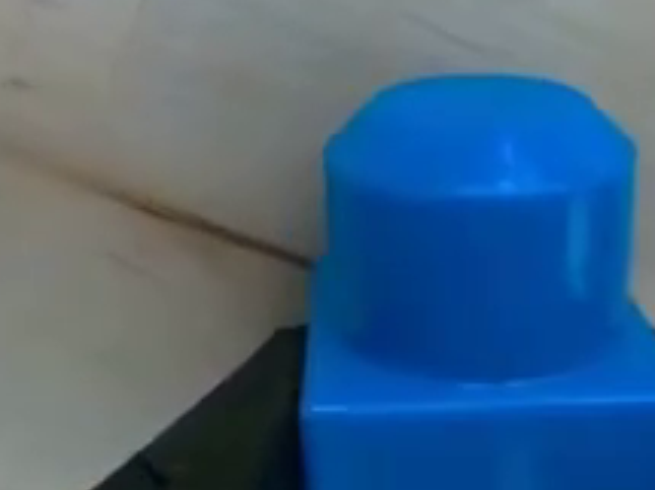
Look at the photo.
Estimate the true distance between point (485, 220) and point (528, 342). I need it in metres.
0.011 m
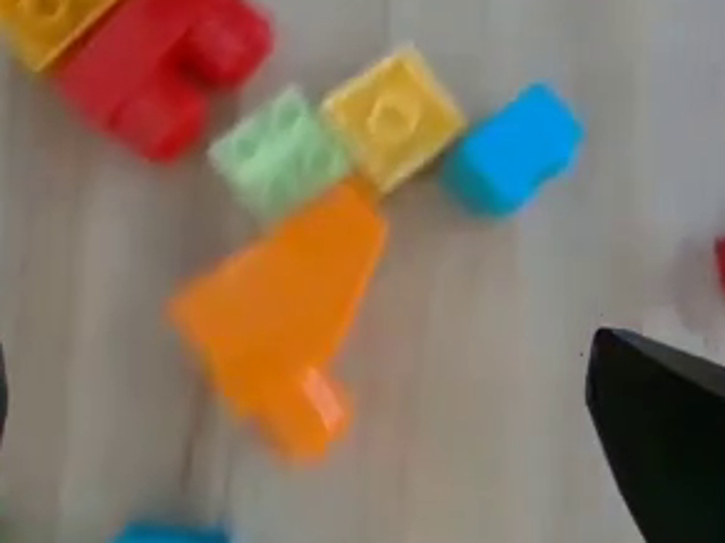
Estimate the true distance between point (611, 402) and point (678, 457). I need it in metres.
0.014 m
